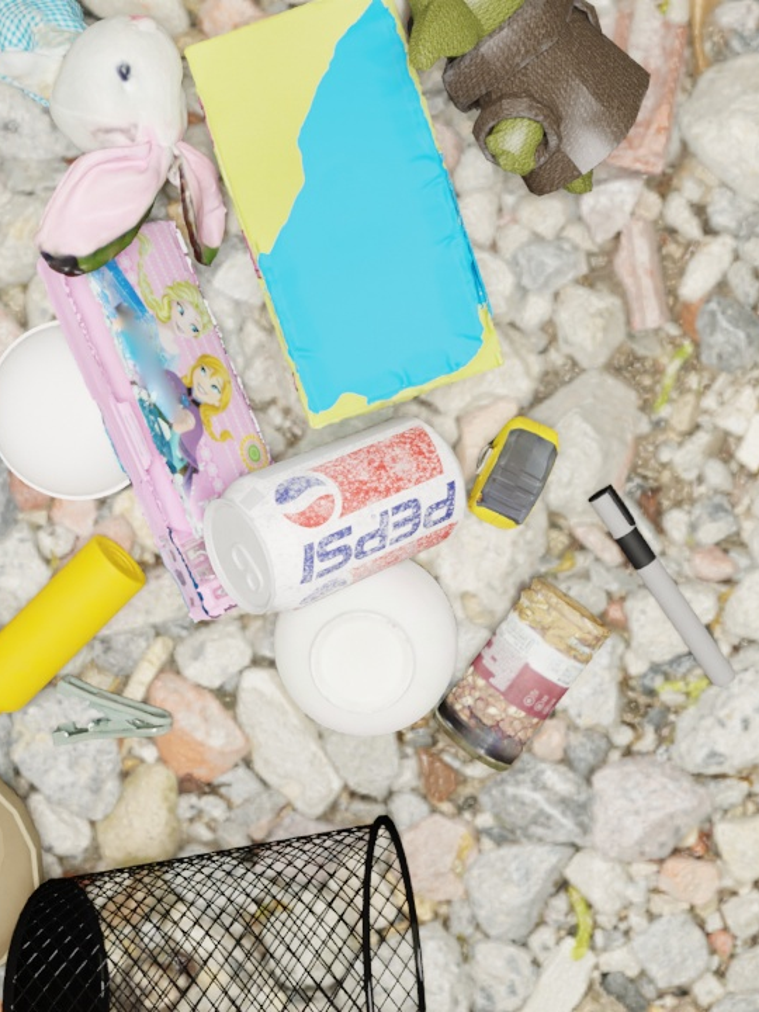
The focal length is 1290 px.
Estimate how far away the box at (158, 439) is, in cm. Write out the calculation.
Opposite edges: (99, 269), (234, 609)
Real size ≈ 21.1 cm
Size in pixels = √((234 - 99)² + (609 - 269)²) = 366 px
Distance from the camera = focal length · real size / size in pixels = 1290 · 21.1 / 366 = 74.4 cm
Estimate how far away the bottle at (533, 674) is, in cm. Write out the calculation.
Opposite edges: (574, 599), (463, 750)
Real size ≈ 11.1 cm
Size in pixels = √((574 - 463)² + (750 - 599)²) = 187 px
Distance from the camera = focal length · real size / size in pixels = 1290 · 11.1 / 187 = 76.6 cm
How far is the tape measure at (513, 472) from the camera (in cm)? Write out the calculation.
Opposite edges: (538, 421), (487, 523)
Real size ≈ 6.6 cm
Size in pixels = √((538 - 487)² + (523 - 421)²) = 114 px
Distance from the camera = focal length · real size / size in pixels = 1290 · 6.6 / 114 = 74.7 cm
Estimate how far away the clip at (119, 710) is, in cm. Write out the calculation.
Opposite edges: (55, 729), (171, 729)
Real size ≈ 7.2 cm
Size in pixels = 171 - 55 = 116 px
Distance from the camera = focal length · real size / size in pixels = 1290 · 7.2 / 116 = 80.1 cm
